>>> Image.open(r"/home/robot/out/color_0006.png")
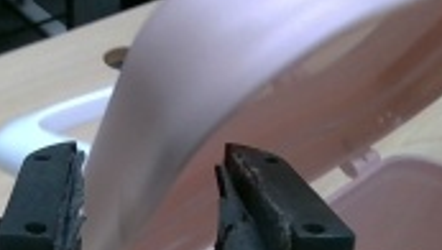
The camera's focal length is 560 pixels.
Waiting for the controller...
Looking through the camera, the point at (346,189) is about 286 mm away.
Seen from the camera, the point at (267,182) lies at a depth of 94 mm.
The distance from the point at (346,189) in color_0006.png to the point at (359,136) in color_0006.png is 32 mm.
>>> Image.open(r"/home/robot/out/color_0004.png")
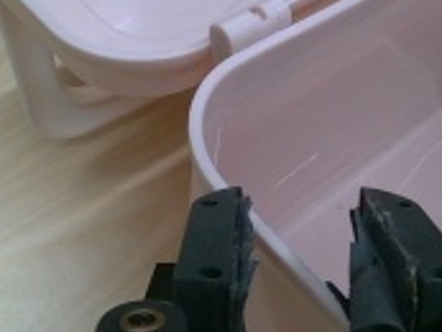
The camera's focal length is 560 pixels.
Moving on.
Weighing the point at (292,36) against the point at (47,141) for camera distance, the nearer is the point at (292,36).
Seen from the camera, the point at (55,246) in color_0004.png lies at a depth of 234 mm.
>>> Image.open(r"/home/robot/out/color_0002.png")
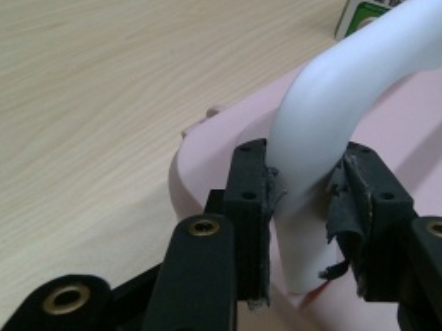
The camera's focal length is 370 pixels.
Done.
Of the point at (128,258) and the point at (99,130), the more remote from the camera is the point at (99,130).
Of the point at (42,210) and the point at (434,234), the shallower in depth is the point at (434,234).
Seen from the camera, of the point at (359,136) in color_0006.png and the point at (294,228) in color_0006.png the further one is the point at (359,136) in color_0006.png.
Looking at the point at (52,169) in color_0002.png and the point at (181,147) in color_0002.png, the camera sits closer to the point at (181,147) in color_0002.png.
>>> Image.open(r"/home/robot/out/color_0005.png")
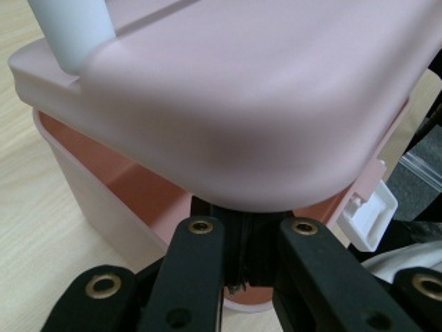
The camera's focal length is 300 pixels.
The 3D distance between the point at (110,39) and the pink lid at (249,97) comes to 47 mm.
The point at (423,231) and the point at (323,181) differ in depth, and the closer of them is the point at (323,181).
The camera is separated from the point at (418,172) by 1325 mm.
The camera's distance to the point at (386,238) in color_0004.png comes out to 83 mm.
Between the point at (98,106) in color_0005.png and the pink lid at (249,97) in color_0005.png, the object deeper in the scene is the point at (98,106) in color_0005.png.
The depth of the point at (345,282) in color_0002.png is 107 mm.
